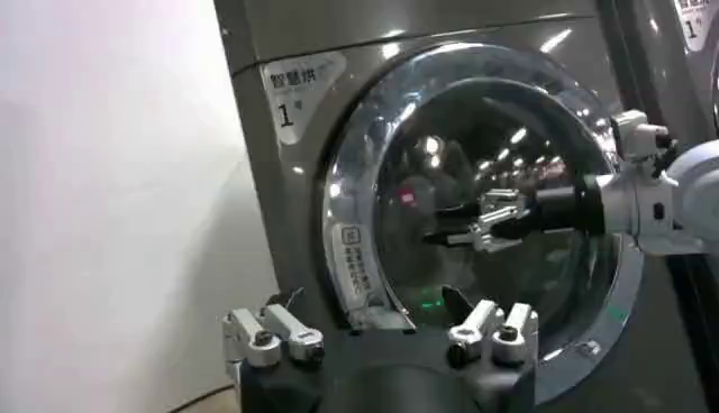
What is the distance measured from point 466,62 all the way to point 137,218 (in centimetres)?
109.0

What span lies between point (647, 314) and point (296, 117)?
0.674m

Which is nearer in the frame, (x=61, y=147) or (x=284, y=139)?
(x=284, y=139)

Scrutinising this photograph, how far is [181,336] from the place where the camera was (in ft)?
3.819

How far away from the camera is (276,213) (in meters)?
0.524

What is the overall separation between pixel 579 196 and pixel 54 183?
4.519 ft

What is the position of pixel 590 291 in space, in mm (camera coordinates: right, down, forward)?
(357, 129, 563)

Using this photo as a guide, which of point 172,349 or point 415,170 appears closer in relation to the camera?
point 415,170

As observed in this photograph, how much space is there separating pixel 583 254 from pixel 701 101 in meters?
0.420

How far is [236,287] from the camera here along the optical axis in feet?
3.990

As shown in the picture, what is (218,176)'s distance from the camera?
124.0 cm

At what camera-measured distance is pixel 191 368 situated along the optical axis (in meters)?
1.162

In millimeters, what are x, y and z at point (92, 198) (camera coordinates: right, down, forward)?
(-824, -27, 1146)

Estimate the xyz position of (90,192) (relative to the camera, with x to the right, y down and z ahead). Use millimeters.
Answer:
(-831, -45, 1146)

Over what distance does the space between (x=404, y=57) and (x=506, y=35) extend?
20.1 cm

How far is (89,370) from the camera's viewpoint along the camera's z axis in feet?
3.606

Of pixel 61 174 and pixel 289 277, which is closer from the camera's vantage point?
pixel 289 277

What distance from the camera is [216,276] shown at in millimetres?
1206

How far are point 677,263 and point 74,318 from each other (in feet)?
4.939

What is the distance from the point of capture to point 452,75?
54.5cm

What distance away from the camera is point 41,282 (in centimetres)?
109.3
